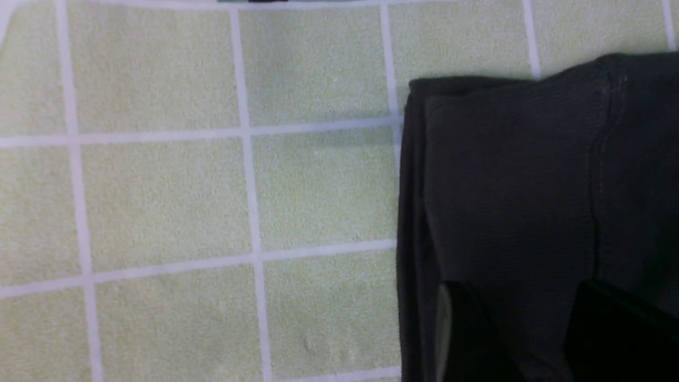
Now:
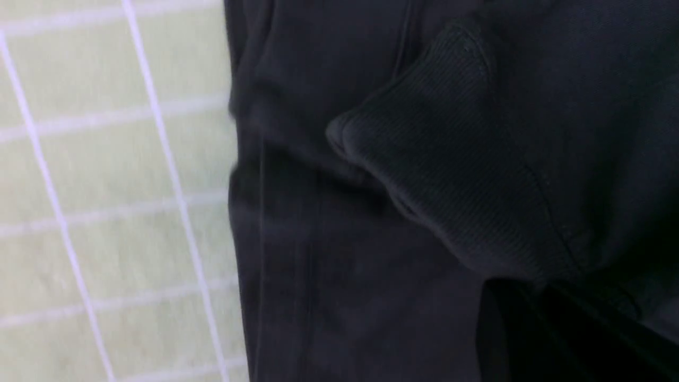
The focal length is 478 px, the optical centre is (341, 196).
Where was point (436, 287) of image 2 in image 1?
out of view
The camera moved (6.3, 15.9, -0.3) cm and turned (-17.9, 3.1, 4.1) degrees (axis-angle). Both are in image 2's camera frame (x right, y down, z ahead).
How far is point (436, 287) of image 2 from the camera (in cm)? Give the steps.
Match in image 1: out of view, so can't triangulate
Depth by eye ~ 21.1 cm
